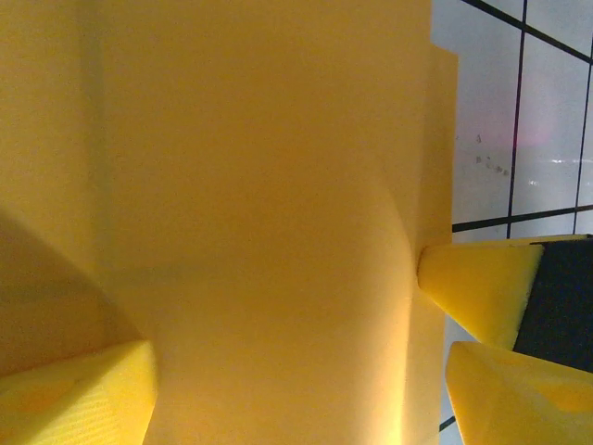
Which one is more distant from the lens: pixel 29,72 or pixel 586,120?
Pixel 586,120

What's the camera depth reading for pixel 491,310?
10.8 cm

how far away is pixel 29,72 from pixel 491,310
13.1 cm

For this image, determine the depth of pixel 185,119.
9.2 cm

